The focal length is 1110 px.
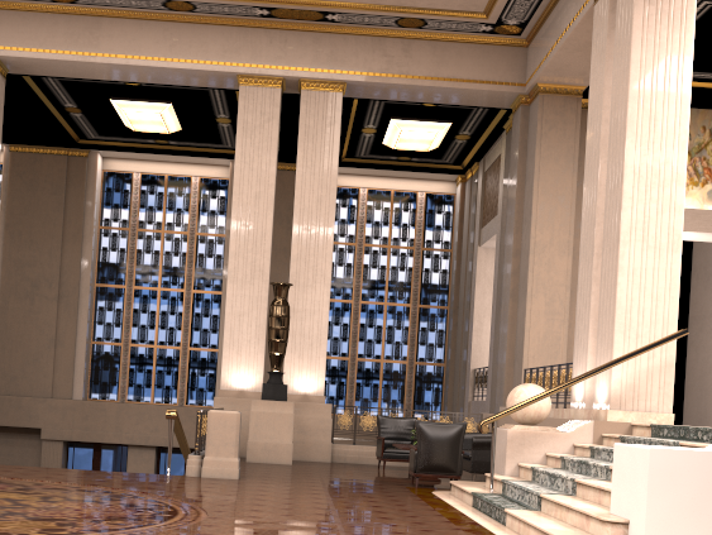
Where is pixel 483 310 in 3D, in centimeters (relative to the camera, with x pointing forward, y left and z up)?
(2363, -269, -92)

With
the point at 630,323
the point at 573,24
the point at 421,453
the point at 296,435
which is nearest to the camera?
the point at 630,323

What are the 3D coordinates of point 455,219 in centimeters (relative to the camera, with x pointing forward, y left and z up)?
(2623, -231, 109)

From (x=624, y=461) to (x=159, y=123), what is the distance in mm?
16252

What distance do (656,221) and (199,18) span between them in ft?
30.9

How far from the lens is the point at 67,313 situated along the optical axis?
25.1 meters

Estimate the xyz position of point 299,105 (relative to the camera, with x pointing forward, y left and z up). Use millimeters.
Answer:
(20722, 1044, 2924)

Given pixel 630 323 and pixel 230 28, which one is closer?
pixel 630 323

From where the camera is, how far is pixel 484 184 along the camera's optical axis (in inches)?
942

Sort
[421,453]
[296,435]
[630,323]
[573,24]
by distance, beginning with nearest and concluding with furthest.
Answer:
[630,323] → [421,453] → [573,24] → [296,435]

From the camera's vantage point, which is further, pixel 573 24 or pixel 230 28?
pixel 230 28

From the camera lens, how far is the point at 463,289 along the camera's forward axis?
25006 mm

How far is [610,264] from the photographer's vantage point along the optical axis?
12751mm

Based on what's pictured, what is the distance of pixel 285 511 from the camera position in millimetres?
9605

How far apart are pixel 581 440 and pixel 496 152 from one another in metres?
11.3

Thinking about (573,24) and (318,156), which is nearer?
(573,24)

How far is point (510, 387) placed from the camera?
18.7m

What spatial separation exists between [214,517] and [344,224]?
58.5 ft

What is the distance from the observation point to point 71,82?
20645 mm

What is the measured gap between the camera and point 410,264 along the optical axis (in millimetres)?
26266

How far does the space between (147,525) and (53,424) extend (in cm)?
1725

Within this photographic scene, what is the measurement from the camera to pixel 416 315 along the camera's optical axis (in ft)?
85.7

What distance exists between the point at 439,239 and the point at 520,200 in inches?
291
